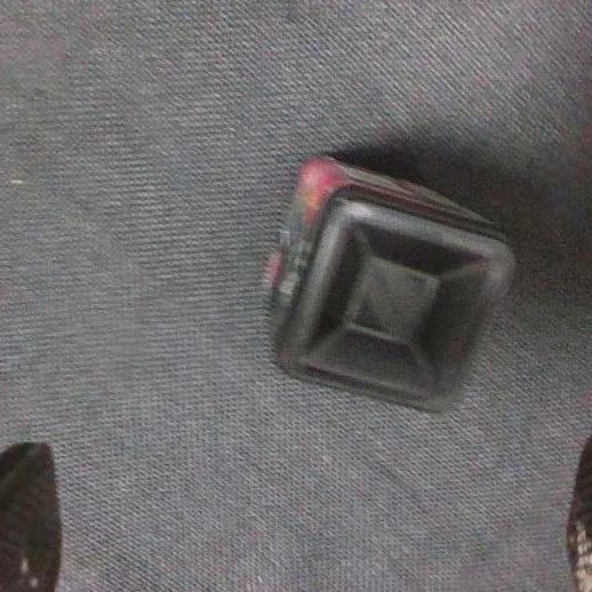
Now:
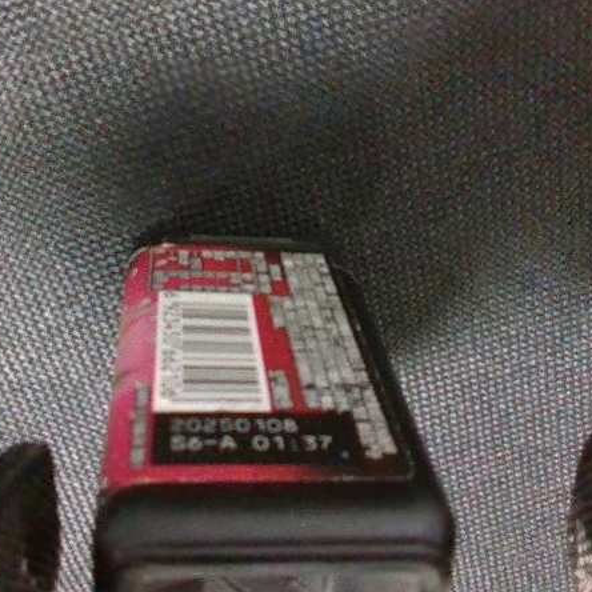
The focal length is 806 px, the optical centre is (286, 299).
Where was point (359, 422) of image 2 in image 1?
[464, 212]
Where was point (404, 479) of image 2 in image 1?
[492, 224]
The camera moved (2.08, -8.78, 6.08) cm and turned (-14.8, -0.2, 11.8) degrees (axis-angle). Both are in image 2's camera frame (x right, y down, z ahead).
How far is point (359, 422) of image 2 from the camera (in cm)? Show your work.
Same point in image 1: (464, 212)
Lens distortion: small
Without the rotation = (464, 212) rotated by (14.8, 0.2, -11.8) degrees = (434, -47)
Disparity in y = -47 - 422 = -469 px
Pixels from centre = -47 - 299 = -346 px
Depth = (focal length × move down - pixels from centre × move ahead) / disparity = (806 × (-8.78) - (-346) × 6.08) / (-469) = (-7076.68 - (-2103.68)) / (-469) = -4973 / (-469) = 10.6 cm
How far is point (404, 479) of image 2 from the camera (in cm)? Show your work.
Same point in image 1: (492, 224)
Lens distortion: small
Without the rotation = (492, 224) rotated by (14.8, 0.2, -11.8) degrees = (466, -40)
Disparity in y = -40 - 479 = -519 px
Pixels from centre = -40 - 299 = -339 px
Depth = (focal length × move down - pixels from centre × move ahead) / disparity = (806 × (-8.78) - (-339) × 6.08) / (-519) = (-7076.68 - (-2061.12)) / (-519) = -5015.56 / (-519) = 9.7 cm
